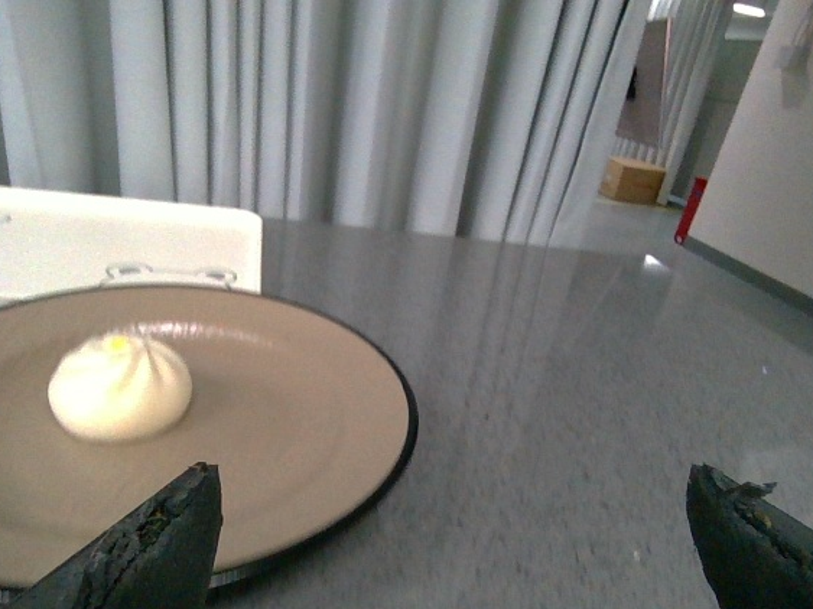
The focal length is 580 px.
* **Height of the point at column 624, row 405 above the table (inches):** 0.0
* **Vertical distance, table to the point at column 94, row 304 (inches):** 1.8
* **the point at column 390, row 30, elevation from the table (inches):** 8.4
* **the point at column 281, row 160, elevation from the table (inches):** 2.6
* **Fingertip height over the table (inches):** 4.8
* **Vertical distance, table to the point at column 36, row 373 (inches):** 1.2
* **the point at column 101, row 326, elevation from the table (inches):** 1.5
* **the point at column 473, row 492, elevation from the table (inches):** 0.0
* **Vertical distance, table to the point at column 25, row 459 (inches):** 0.9
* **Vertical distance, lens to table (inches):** 7.3
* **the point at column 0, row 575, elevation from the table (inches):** 1.8
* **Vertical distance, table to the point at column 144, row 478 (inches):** 0.7
